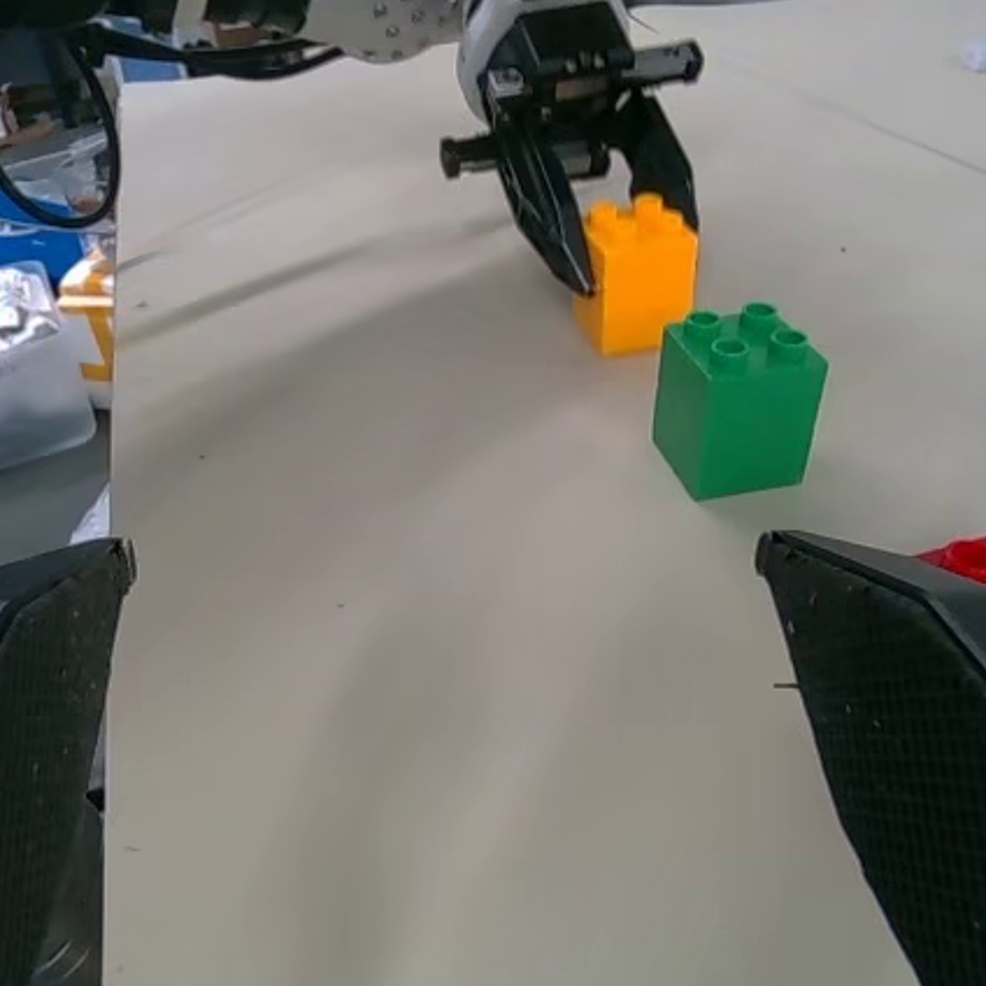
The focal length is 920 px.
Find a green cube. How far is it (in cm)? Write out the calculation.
Position in the image: (742, 375)
Endpoints: (740, 315), (740, 491)
Size in pixels = 491 − 315 = 176 px
Physical size ≈ 4.7 cm
Distance from the camera = focal length × physical size ÷ size in pixels = 920 × 4.7 ÷ 176 = 24.6 cm
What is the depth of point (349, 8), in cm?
35.3
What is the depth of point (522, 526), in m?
0.242
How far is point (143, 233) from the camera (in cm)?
43.1
